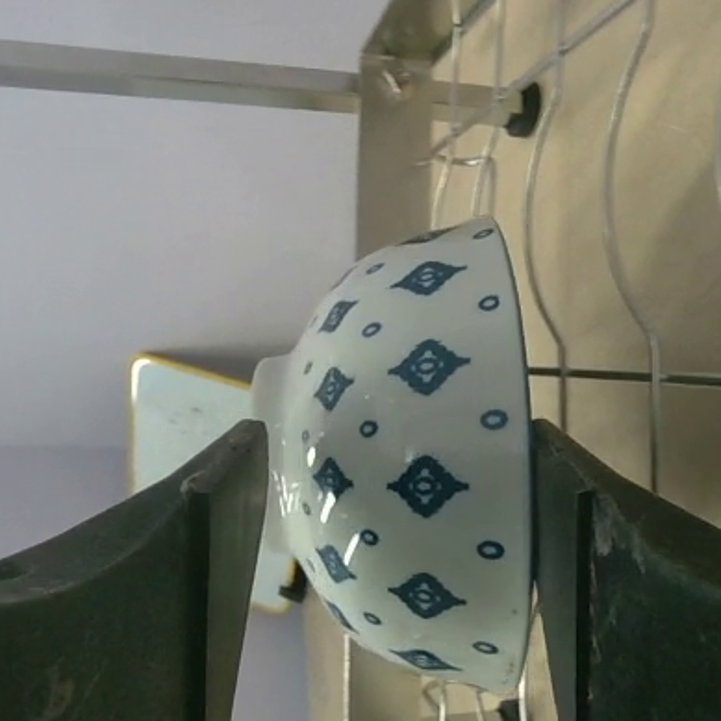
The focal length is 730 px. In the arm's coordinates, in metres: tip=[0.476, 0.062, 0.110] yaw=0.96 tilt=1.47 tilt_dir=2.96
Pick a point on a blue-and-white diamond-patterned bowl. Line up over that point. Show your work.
Blue-and-white diamond-patterned bowl: pixel (397, 406)
Where the gripper would land: (394, 437)
Error right in the image: about 0.021 m
Error up in the image: about 0.003 m
Image right, in the arm's axes = (cos(yaw), sin(yaw)) = (cos(0.96), sin(0.96)) = (0.574, 0.819)
Image up, in the arm's axes = (-sin(yaw), cos(yaw)) = (-0.819, 0.574)
Move = error right * image right + error up * image up = 0.021 * (0.574, 0.819) + 0.003 * (-0.819, 0.574) = (0.010, 0.019) m
New position = tip + move = (0.476, 0.062) + (0.010, 0.019) = (0.486, 0.081) m
Length of the move = sqrt(0.010^2 + 0.019^2) = 0.021 m
Lined up before the move (within 0.02 m)? 0.021 >= 0.02, so no
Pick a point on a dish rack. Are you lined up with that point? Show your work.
Dish rack: pixel (710, 123)
Where the gripper would land: (394, 437)
Error right in the image: about -0.009 m, ignoring height (the point only appears right of the landing spot because of the viewpoint)
Error up in the image: about 0.091 m
Image right, in the arm's axes = (cos(yaw), sin(yaw)) = (cos(0.96), sin(0.96)) = (0.574, 0.819)
Image up, in the arm's axes = (-sin(yaw), cos(yaw)) = (-0.819, 0.574)
Move = error right * image right + error up * image up = -0.009 * (0.574, 0.819) + 0.091 * (-0.819, 0.574) = (-0.080, 0.045) m
New position = tip + move = (0.476, 0.062) + (-0.080, 0.045) = (0.396, 0.107) m
Length of the move = sqrt((-0.080)^2 + 0.045^2) = 0.092 m
Lined up (within 0.02 m)? 0.092 >= 0.02, so no
